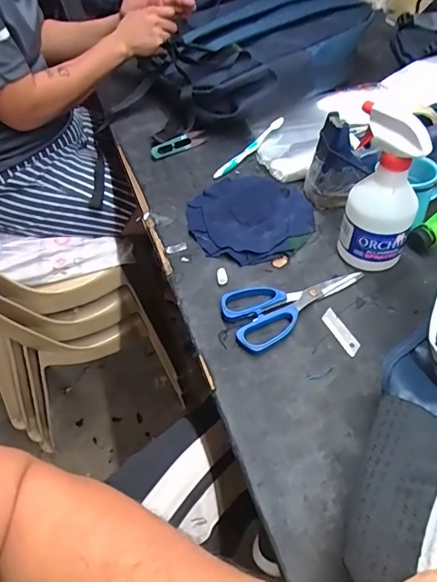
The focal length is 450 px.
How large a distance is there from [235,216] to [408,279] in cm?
23.6

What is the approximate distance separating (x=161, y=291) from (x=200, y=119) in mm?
588

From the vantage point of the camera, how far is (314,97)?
2.537ft

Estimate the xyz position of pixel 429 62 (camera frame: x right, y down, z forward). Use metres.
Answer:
(0.388, -0.421, 0.804)

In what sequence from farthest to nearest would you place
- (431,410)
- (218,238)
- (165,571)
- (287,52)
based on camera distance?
(287,52) > (218,238) > (431,410) > (165,571)

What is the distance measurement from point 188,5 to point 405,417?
32.32 inches

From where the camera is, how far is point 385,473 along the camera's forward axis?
32.1 cm

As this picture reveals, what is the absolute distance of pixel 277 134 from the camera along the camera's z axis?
75.6 centimetres

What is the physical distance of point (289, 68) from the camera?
721mm

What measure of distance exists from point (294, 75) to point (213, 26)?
8.30 inches

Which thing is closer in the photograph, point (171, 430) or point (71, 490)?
point (71, 490)

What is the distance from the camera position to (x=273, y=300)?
520mm

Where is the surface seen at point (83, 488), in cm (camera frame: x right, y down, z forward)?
(-9.8, 14.4, 32.9)

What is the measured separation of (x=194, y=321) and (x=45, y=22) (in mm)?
795

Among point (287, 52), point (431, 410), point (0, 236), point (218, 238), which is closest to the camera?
point (431, 410)

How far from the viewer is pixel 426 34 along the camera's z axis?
941 mm

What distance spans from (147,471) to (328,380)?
228 millimetres

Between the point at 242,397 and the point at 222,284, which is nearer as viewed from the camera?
the point at 242,397

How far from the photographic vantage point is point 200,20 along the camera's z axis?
0.856 metres

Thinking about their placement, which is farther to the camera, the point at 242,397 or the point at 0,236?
the point at 0,236

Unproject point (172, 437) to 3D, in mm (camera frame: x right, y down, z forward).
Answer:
(-55, 176, 541)

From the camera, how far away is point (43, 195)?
81.9 centimetres

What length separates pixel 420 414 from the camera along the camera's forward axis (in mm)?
346
